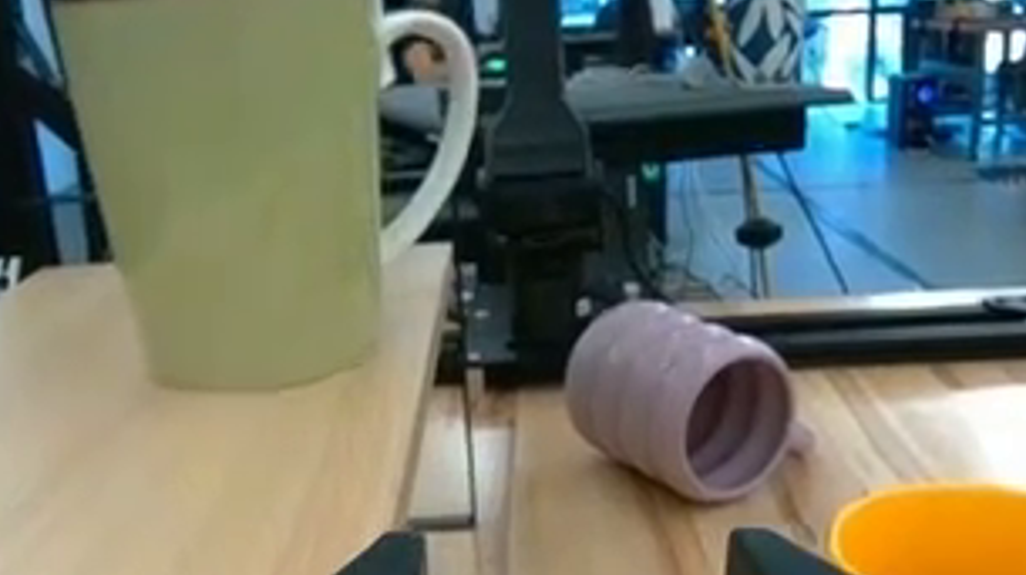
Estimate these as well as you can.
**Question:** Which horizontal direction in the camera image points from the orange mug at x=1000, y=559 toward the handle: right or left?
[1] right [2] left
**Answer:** 2

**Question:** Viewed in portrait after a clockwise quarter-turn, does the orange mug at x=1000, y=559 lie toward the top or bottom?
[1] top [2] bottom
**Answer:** 2

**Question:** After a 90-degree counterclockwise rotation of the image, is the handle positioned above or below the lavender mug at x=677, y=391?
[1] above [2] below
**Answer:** 2

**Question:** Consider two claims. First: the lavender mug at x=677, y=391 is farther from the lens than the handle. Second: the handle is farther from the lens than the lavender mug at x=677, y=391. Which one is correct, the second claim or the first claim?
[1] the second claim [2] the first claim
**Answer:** 2

